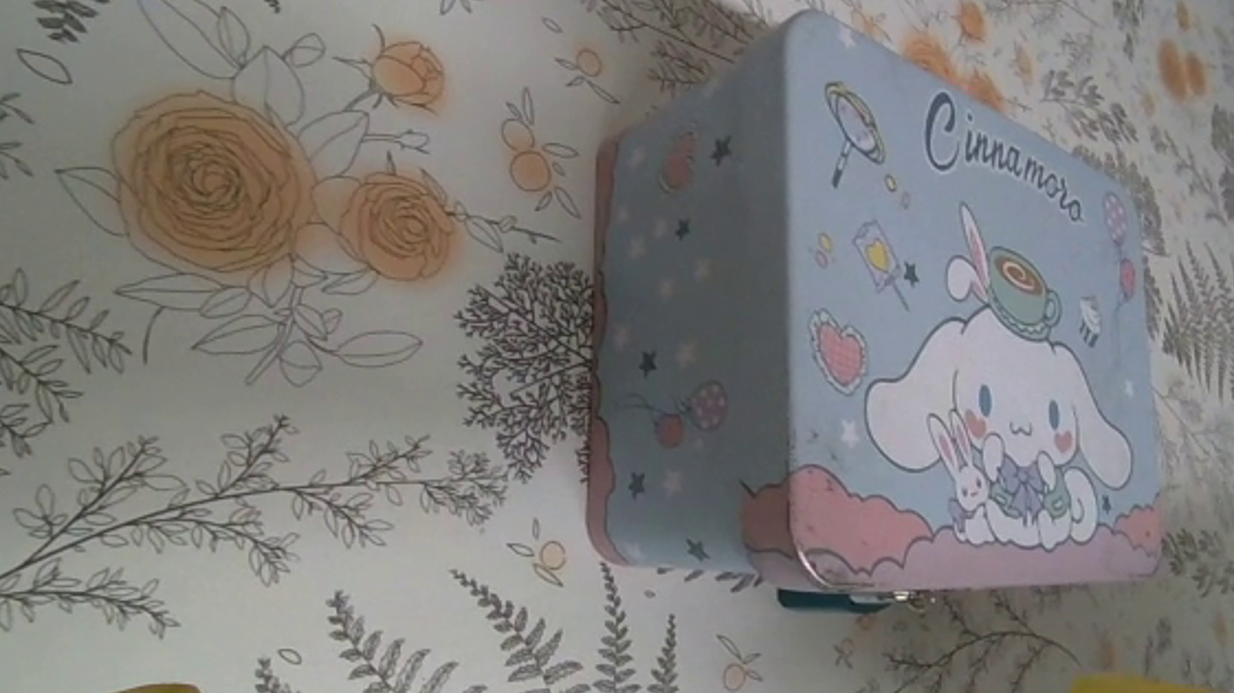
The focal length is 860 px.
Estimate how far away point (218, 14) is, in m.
0.186
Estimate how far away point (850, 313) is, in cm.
18.6
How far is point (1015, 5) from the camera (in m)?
0.412
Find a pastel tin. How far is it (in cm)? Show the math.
Position in the image: (874, 357)
Edge pixels: (872, 590), (889, 51)
Span in the image = sqrt((889 - 872)**2 + (590 - 51)**2) = 539 px
Physical span ~ 12.7 cm
Depth = focal length * physical span / span in the image = 860 * 12.7 / 539 = 20.3 cm
